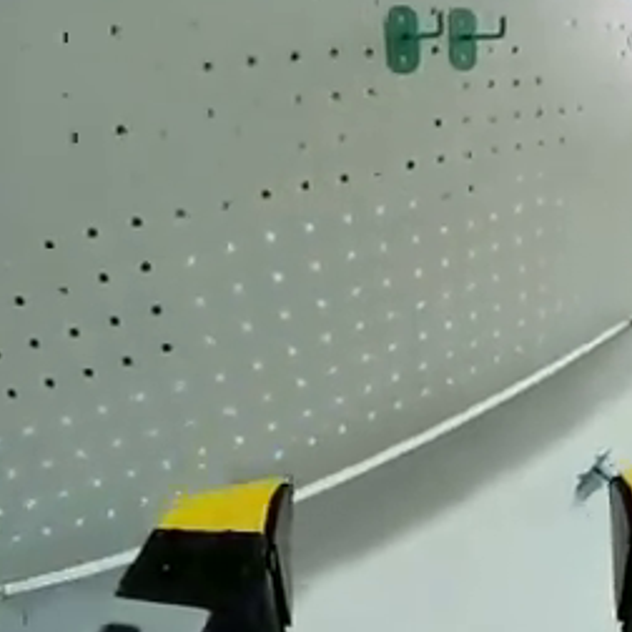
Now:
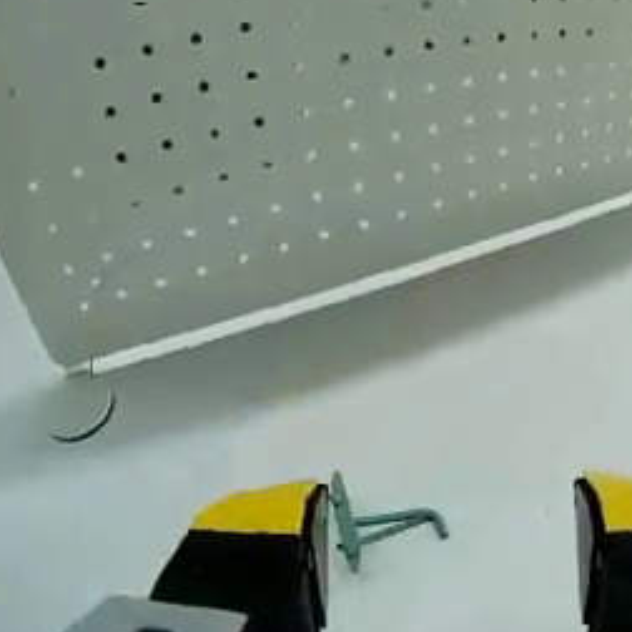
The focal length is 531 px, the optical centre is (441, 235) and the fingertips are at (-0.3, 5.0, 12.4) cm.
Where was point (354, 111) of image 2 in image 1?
[215, 346]
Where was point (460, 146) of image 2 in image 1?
[321, 361]
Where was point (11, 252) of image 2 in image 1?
out of view
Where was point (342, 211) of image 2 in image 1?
[217, 431]
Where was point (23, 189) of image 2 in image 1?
out of view
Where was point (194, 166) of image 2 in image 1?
[70, 402]
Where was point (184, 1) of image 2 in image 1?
[38, 257]
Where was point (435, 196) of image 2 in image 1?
[304, 407]
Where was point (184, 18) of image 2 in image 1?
[40, 273]
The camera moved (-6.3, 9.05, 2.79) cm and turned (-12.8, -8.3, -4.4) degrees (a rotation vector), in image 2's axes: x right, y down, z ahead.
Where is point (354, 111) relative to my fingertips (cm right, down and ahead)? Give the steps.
Match in image 1: (215, 346)
Lens distortion: too large to triangulate
Estimated depth ~ 29.2 cm
Right of the camera ~ -4.9 cm
Down from the camera ~ -7.0 cm
From the fingertips = (right, down, depth) - fingertips = (-4.9, -7.0, 29.2) - (-0.3, 5.0, 12.4) = (-4.6, -12.0, 16.8) cm
Between the fingers? no
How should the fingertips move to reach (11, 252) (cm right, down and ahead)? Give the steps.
Match in image 1: out of view, so can't triangulate
Estimated depth ~ 22.1 cm
Right of the camera ~ -23.6 cm
Down from the camera ~ 0.9 cm
From the fingertips = (right, down, depth) - fingertips = (-23.6, 0.9, 22.1) - (-0.3, 5.0, 12.4) = (-23.3, -4.1, 9.7) cm
Between the fingers? no
